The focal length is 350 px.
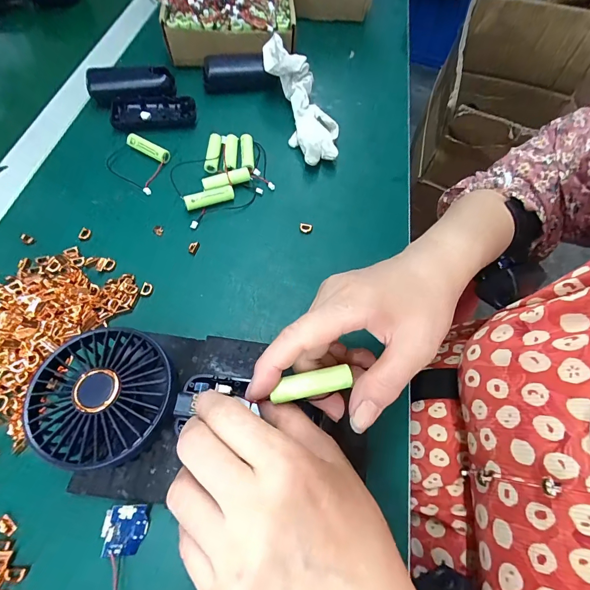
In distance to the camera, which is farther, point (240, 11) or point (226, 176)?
point (240, 11)

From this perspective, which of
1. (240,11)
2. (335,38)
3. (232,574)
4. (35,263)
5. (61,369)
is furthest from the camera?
(335,38)

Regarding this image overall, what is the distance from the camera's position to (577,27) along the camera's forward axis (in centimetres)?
68.8

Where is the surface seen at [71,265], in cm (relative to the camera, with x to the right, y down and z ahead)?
(-20.5, -2.8, 32.1)

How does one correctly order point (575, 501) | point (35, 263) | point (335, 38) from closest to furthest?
1. point (575, 501)
2. point (35, 263)
3. point (335, 38)

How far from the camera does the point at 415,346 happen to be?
0.639 feet

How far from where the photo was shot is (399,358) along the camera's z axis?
193 mm

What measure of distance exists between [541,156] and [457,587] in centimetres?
32.1

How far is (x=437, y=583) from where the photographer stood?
0.201 meters

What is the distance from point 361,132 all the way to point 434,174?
6.67 inches

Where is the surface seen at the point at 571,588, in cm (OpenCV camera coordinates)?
(13.2, 14.0, 16.7)

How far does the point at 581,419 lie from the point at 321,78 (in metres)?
0.464

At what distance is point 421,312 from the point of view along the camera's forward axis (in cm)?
20.1

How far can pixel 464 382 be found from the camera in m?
0.262

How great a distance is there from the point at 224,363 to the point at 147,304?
0.104m

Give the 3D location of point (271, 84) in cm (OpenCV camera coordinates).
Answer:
(-3.0, -26.7, 44.3)

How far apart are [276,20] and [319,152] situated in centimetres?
22.3

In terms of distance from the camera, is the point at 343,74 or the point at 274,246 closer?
the point at 274,246

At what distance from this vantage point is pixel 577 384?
19.4 centimetres

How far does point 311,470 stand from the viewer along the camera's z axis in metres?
0.158

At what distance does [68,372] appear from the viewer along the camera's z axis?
22.7 centimetres

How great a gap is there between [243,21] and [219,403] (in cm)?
48.8

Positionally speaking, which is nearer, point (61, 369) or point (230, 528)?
point (230, 528)
